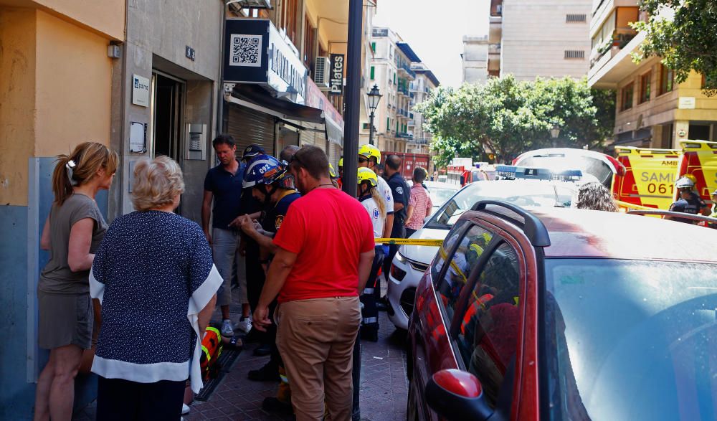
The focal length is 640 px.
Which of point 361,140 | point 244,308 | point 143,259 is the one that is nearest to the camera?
point 143,259

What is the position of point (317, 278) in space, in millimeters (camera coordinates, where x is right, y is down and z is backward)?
(-228, 383, -3598)

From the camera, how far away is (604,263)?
8.13 ft

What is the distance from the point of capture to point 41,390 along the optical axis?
11.9ft

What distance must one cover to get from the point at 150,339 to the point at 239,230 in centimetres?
340

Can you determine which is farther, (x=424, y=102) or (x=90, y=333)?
(x=424, y=102)

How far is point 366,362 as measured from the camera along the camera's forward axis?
243 inches

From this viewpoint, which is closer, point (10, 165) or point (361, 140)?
point (10, 165)

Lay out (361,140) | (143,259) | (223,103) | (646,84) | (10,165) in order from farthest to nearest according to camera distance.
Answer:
(361,140), (646,84), (223,103), (10,165), (143,259)

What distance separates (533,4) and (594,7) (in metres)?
20.9

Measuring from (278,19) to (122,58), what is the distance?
7.07 meters

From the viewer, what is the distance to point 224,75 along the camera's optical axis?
29.8ft

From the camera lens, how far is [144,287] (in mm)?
2857

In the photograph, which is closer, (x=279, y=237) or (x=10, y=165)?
(x=279, y=237)

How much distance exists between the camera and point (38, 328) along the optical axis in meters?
3.77

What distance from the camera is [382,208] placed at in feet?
22.0

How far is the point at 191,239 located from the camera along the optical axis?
9.53 feet

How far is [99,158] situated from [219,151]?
2.88 metres

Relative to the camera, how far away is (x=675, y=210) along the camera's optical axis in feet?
33.4

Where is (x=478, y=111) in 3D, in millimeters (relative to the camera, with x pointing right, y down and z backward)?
(8337, -6869, -44469)

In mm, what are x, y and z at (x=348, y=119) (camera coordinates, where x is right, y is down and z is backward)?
(-71, -664, -4668)

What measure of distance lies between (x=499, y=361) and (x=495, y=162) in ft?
156

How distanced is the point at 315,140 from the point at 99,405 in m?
18.6
